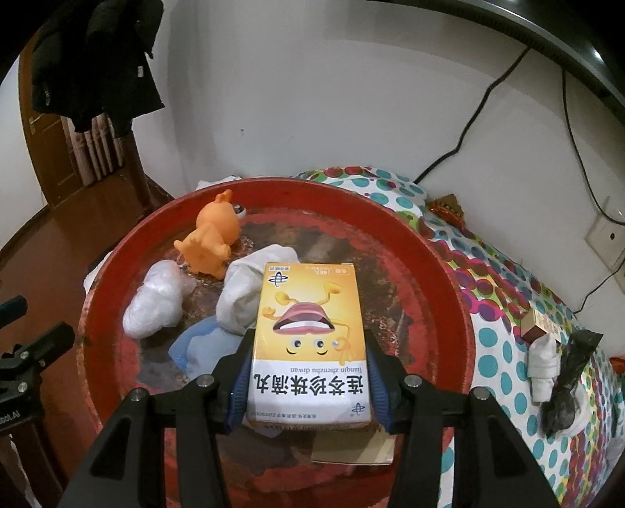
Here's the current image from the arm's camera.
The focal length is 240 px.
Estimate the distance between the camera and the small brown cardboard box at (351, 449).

9.6 cm from the camera.

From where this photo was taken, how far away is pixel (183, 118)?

66.2 cm, roughly.

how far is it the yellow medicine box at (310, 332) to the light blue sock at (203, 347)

~7.9 cm

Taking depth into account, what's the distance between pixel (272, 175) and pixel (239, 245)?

Close to 37.1 cm.

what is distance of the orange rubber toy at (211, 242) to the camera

Its depth is about 18.4 cm.

